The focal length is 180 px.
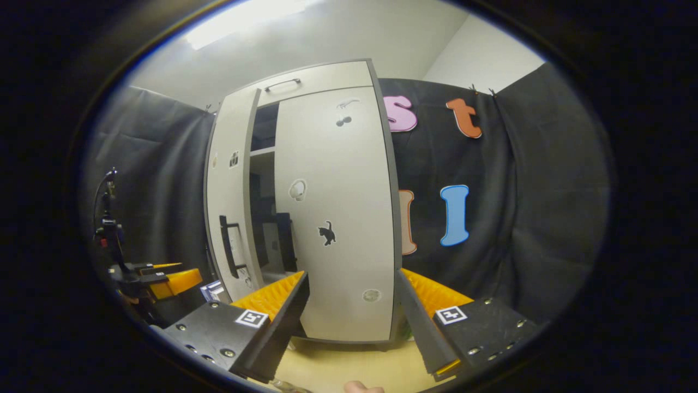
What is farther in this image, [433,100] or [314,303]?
[433,100]

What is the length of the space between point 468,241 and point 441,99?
0.823m

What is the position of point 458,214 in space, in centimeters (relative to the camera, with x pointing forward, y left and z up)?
(68.4, -48.6, -7.4)

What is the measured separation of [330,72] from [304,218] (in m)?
0.475

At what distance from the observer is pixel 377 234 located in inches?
13.92

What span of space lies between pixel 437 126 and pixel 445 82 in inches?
41.99

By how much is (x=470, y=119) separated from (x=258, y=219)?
1.192m

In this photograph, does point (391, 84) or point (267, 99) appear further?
point (391, 84)

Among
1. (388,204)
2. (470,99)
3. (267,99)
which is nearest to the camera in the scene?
(388,204)

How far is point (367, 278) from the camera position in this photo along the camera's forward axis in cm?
35.6

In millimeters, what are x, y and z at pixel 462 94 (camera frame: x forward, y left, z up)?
(668, -635, 680)

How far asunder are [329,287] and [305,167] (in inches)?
12.72

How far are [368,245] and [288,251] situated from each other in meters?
0.180

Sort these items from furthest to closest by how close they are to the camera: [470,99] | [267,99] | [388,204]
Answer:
[470,99], [267,99], [388,204]

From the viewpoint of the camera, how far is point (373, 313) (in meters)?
0.355

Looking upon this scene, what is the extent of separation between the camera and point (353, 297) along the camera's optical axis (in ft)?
1.185

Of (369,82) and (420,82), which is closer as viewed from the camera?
(369,82)

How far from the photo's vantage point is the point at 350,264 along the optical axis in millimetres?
361

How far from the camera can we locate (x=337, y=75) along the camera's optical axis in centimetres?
38.3

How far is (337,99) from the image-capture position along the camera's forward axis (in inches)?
14.78

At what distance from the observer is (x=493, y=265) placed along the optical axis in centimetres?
65.6

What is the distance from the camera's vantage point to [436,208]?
698mm

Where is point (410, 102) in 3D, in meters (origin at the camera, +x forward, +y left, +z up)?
(0.699, -0.294, 0.542)
